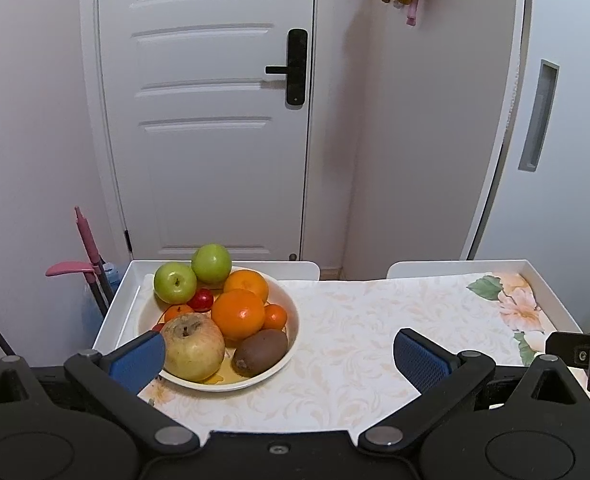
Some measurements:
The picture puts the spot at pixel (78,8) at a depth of 876 mm.
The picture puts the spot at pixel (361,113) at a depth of 1234 mm.
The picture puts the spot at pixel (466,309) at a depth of 484 mm.
